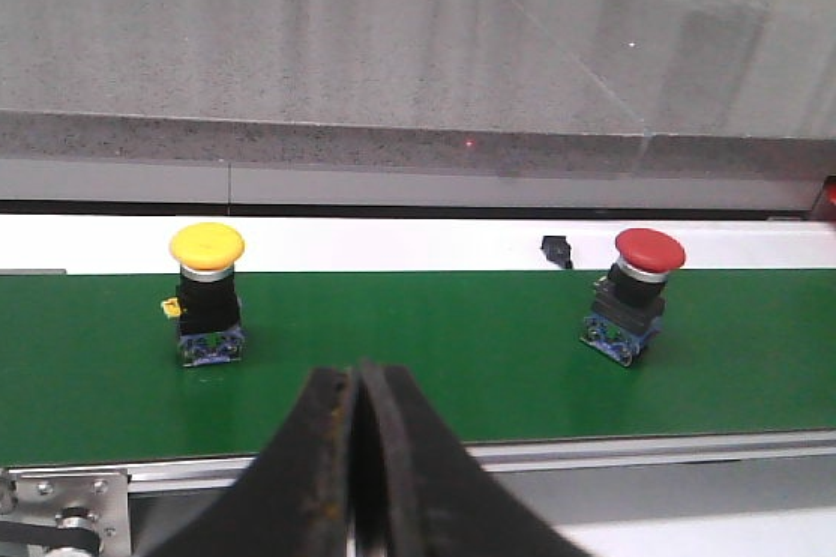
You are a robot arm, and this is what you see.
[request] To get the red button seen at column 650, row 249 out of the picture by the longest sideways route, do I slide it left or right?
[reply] left
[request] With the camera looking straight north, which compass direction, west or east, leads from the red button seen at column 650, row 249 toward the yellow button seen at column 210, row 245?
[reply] west
